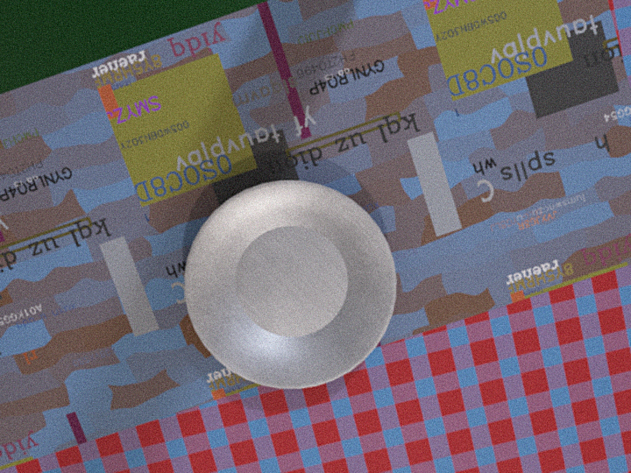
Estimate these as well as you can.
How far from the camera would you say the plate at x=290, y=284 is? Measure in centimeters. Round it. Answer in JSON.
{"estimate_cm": 34}

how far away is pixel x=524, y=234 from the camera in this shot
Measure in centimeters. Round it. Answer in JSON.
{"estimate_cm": 34}

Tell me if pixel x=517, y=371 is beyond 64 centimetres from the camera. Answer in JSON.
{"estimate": false}

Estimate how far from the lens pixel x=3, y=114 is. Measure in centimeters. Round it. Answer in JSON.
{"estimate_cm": 33}

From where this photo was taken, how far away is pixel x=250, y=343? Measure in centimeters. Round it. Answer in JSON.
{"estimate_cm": 33}

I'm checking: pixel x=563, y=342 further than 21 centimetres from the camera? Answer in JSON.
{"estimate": true}

